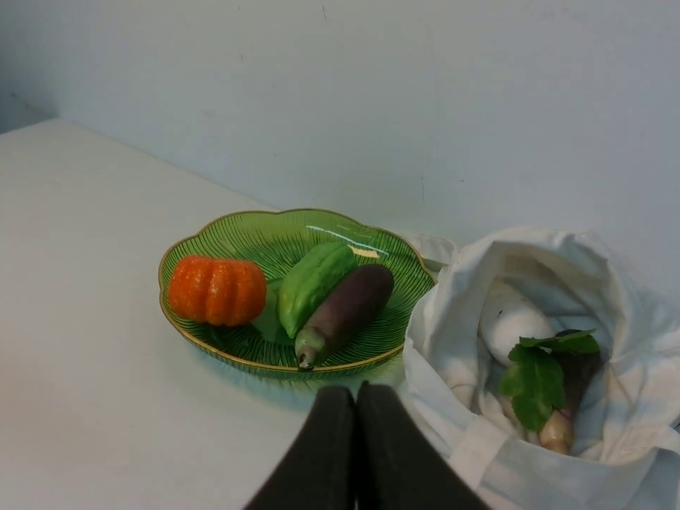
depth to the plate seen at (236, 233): 21.9 inches
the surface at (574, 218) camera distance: 21.0 inches
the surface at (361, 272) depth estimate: 20.1 inches
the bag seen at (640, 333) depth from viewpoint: 18.6 inches
